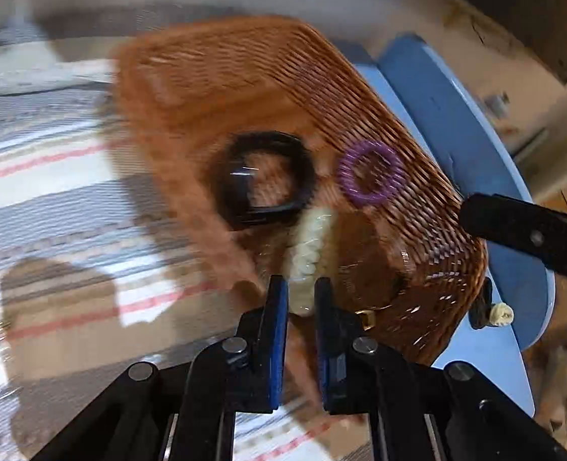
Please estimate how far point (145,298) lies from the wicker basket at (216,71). My estimate is 18.9 centimeters.
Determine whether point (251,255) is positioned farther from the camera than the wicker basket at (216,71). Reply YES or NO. NO
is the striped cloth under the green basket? the basket is brown, not green
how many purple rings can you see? just one
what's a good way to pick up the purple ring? pinch it by its rim
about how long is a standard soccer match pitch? roughly 105 metres
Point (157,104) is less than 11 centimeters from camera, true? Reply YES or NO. NO
